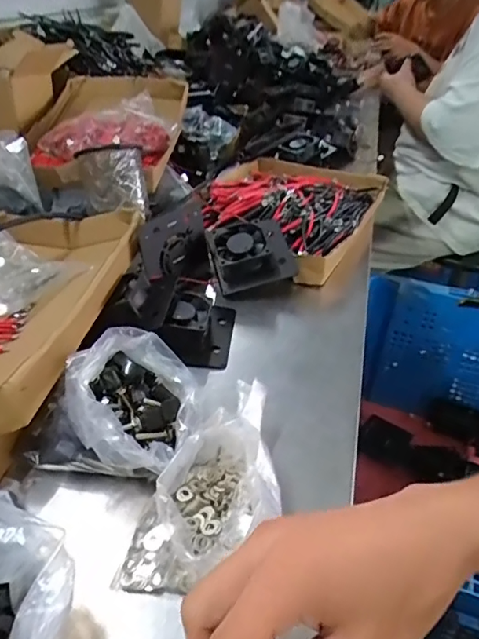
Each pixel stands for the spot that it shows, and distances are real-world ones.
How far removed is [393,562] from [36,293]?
1.490ft

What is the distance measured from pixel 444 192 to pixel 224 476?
41.33 inches

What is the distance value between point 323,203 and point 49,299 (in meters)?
0.40

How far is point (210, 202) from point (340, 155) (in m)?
0.40

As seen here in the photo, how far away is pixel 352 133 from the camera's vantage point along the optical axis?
1.18 meters

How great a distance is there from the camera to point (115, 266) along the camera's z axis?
0.51 meters

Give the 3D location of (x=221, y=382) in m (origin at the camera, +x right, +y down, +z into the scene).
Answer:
(-0.016, 0.058, 0.466)

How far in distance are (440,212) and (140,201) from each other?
2.938 feet

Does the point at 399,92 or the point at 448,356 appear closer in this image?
the point at 448,356

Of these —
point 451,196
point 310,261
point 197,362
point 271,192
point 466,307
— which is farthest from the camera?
point 451,196

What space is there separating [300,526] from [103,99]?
947 mm

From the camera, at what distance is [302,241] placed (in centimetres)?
62.8

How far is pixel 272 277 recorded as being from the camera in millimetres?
586

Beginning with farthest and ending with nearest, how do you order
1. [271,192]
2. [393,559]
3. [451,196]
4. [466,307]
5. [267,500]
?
[451,196] > [466,307] > [271,192] > [267,500] > [393,559]

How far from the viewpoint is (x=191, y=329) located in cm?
48.7

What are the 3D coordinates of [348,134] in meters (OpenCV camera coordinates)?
(0.243, -0.413, 1.149)

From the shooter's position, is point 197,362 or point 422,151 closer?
point 197,362

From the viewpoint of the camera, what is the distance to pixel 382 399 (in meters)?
1.14

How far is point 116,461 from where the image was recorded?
13.45 inches

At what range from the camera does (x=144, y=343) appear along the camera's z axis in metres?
0.40

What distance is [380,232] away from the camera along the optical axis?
1.34 m

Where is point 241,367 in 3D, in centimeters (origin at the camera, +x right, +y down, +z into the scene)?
(0.2, 4.6, 48.8)

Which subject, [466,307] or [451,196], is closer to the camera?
[466,307]
